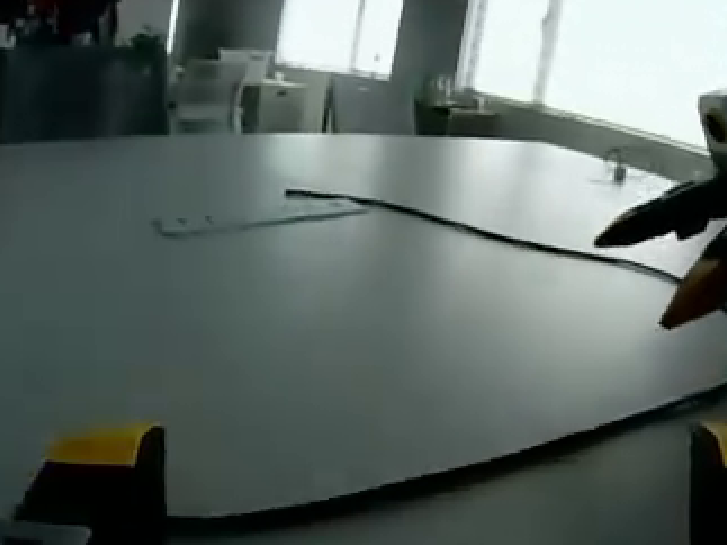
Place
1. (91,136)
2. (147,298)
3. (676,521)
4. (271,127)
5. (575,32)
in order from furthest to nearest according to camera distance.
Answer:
(271,127)
(575,32)
(91,136)
(147,298)
(676,521)

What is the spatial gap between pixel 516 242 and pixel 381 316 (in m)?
0.30

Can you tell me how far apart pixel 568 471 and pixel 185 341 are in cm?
27.1

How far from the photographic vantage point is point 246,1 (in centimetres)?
498.8

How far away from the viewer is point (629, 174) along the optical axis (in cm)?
153.0

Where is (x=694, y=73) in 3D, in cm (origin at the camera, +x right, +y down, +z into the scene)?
(167.1, -99.0, 183.9)

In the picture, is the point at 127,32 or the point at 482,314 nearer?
the point at 482,314

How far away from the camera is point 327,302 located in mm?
417

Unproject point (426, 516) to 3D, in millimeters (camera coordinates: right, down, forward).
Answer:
(28, 125, 218)

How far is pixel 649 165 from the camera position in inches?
83.60

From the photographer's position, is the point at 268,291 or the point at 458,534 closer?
the point at 458,534

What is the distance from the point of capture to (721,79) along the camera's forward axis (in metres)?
1.73

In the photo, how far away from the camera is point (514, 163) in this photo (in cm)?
130.1

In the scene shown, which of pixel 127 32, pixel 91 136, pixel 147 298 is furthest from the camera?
pixel 127 32

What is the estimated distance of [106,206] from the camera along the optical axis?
21.74 inches

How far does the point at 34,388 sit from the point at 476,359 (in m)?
0.32

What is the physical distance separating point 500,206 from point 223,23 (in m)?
5.90

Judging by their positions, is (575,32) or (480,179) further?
(575,32)

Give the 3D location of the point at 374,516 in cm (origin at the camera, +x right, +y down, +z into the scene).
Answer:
(0.2, 12.2, 21.6)

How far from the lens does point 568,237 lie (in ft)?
2.27

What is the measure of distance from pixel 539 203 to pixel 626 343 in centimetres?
52.9

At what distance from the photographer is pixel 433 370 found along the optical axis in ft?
1.12

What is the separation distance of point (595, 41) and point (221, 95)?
2.40m
